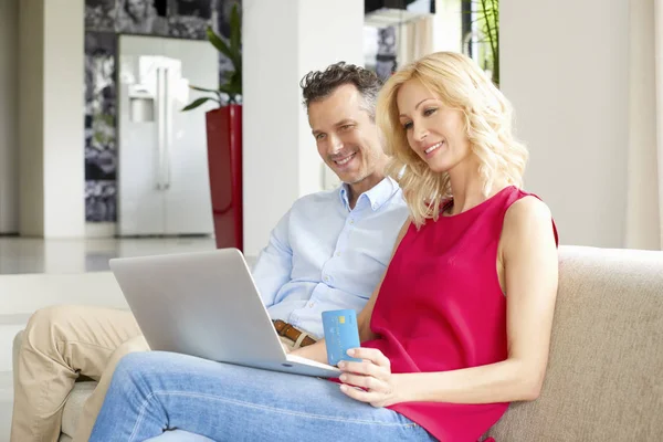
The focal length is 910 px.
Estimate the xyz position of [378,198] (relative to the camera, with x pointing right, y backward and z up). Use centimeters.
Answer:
(12, -229, 6)

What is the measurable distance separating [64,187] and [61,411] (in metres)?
6.94

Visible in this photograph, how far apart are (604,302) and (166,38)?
825 cm

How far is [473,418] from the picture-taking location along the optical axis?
164 cm

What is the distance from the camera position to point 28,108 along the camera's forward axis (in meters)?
9.73

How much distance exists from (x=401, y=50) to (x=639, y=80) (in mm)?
5252

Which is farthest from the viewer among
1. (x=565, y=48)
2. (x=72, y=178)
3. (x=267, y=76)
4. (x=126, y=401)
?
(x=72, y=178)

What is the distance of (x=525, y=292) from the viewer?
5.24 feet

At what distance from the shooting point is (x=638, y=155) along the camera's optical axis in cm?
245

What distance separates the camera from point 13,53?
10.1 metres

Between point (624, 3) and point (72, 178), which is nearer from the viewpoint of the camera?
point (624, 3)

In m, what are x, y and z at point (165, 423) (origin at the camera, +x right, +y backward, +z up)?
(-0.30, -1.64, -0.37)

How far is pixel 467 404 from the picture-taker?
1608 mm

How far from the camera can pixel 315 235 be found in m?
2.40

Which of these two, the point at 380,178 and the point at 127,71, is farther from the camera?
the point at 127,71

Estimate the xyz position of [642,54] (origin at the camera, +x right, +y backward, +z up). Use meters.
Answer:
(0.84, -2.46, 0.45)

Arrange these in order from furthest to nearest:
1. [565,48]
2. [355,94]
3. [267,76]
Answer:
1. [267,76]
2. [565,48]
3. [355,94]

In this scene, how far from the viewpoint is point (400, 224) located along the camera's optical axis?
2.24 m

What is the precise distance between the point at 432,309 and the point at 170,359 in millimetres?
495

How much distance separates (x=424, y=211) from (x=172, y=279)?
1.78 ft

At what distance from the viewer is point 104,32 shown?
30.0 feet

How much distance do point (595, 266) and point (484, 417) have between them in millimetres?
346

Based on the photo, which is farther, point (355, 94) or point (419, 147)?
point (355, 94)
